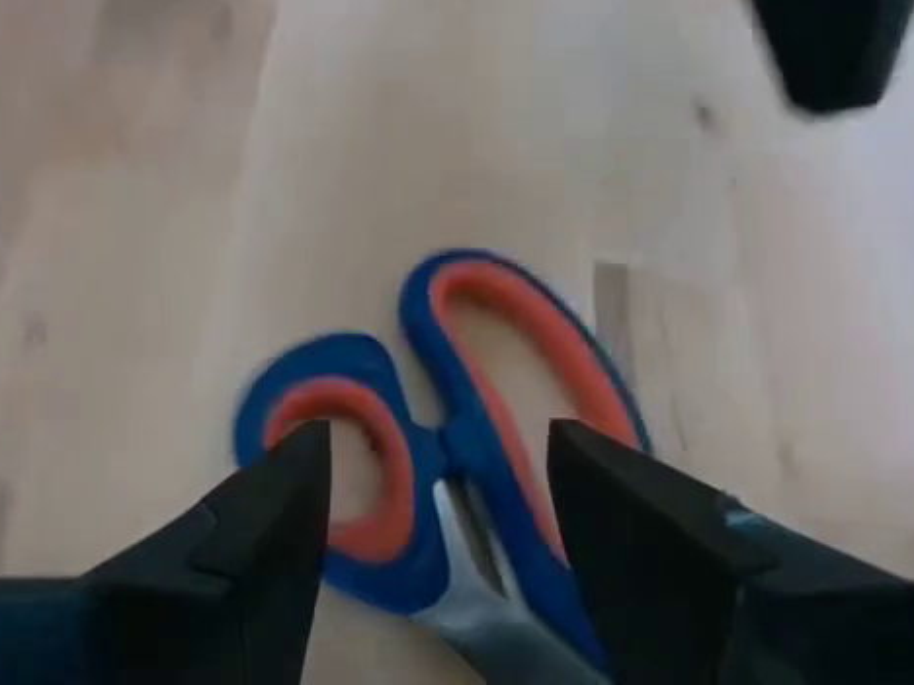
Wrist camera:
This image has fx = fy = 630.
### Move the end effector until it points at the scissors at x=473, y=443 — how far in each direction, sideways and vertical, in cm?
right: 0.9 centimetres / down: 1.1 centimetres

### How far into the scene is the scissors at x=473, y=443, counting from the camera?
(A) 61.6 centimetres (B) 28.3 centimetres (C) 13.0 centimetres
(C)

